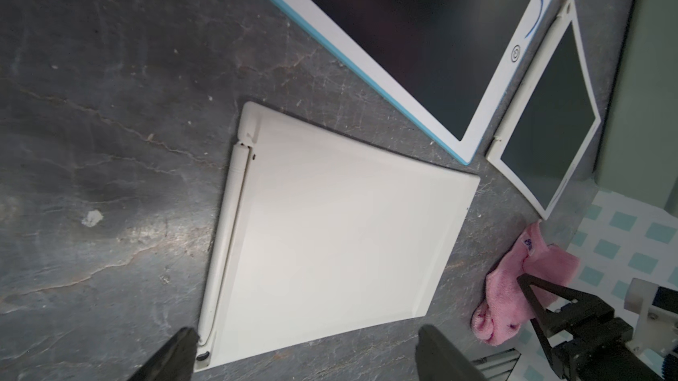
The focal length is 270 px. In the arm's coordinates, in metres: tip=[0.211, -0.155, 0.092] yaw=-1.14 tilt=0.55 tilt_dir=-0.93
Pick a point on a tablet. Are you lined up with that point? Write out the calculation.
Tablet: pixel (429, 25)
Where the gripper would land: (234, 240)
Offset right in the image ≈ 0.141 m
Offset up in the image ≈ 0.115 m
Image right, in the arm's axes = (cos(yaw), sin(yaw)) = (cos(-1.14), sin(-1.14)) = (0.418, -0.909)
Image up, in the arm's axes = (-sin(yaw), cos(yaw)) = (0.909, 0.418)
Move = offset right × image right + offset up × image up = 0.141 × (0.418, -0.909) + 0.115 × (0.909, 0.418) = (0.163, -0.080) m
Target = tip + move = (0.211, -0.155) + (0.163, -0.080) = (0.374, -0.235) m
Length of the move = √(0.163² + (-0.080)²) = 0.182 m
Lined up (within 0.02 m)? 0.182 ≥ 0.02, so no
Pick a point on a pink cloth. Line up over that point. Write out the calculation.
Pink cloth: pixel (498, 317)
Where the gripper would land: (234, 240)
Offset right in the image ≈ 0.334 m
Offset up in the image ≈ -0.194 m
Image right, in the arm's axes = (cos(yaw), sin(yaw)) = (cos(-1.14), sin(-1.14)) = (0.418, -0.909)
Image up, in the arm's axes = (-sin(yaw), cos(yaw)) = (0.909, 0.418)
Move = offset right × image right + offset up × image up = 0.334 × (0.418, -0.909) + (-0.194) × (0.909, 0.418) = (-0.037, -0.385) m
Target = tip + move = (0.211, -0.155) + (-0.037, -0.385) = (0.174, -0.540) m
Length of the move = √((-0.037)² + (-0.385)²) = 0.387 m
Already lined up (within 0.02 m)? 0.387 ≥ 0.02, so no
